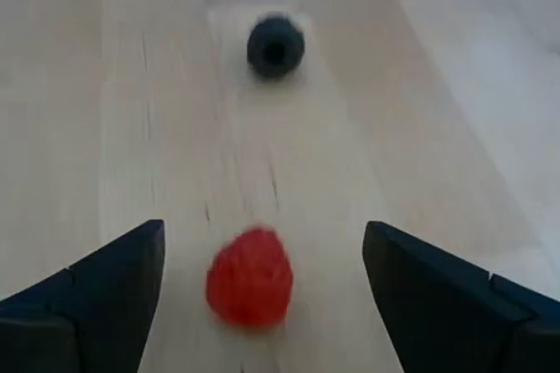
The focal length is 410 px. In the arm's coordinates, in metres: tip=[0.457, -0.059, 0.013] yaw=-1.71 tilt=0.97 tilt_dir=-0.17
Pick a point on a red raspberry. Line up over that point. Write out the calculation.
Red raspberry: pixel (250, 275)
Going straight down, the gripper lands at: (266, 244)
Gap right in the picture ≈ -0.005 m
Gap up in the picture ≈ -0.008 m
Picture right, in the arm's axes = (cos(yaw), sin(yaw)) = (cos(-1.71), sin(-1.71)) = (-0.139, -0.990)
Picture up, in the arm's axes = (-sin(yaw), cos(yaw)) = (0.990, -0.139)
Move = gap right × picture right + gap up × picture up = -0.005 × (-0.139, -0.990) + (-0.008) × (0.990, -0.139) = (-0.007, 0.006) m
Goal = tip + move = (0.457, -0.059) + (-0.007, 0.006) = (0.450, -0.053) m
Length of the move = √((-0.007)² + 0.006²) = 0.009 m
Lined up to begin with (within 0.02 m)? 0.009 < 0.02, so yes
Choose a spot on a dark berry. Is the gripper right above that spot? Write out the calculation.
Dark berry: pixel (276, 45)
Going straight down, the gripper lands at: (266, 244)
Gap right in the picture ≈ 0.007 m
Gap up in the picture ≈ 0.085 m
Picture right, in the arm's axes = (cos(yaw), sin(yaw)) = (cos(-1.71), sin(-1.71)) = (-0.139, -0.990)
Picture up, in the arm's axes = (-sin(yaw), cos(yaw)) = (0.990, -0.139)
Move = gap right × picture right + gap up × picture up = 0.007 × (-0.139, -0.990) + 0.085 × (0.990, -0.139) = (0.083, -0.019) m
Goal = tip + move = (0.457, -0.059) + (0.083, -0.019) = (0.540, -0.078) m
Length of the move = √(0.083² + (-0.019)²) = 0.085 m
Lined up (within 0.02 m)? 0.085 ≥ 0.02, so no
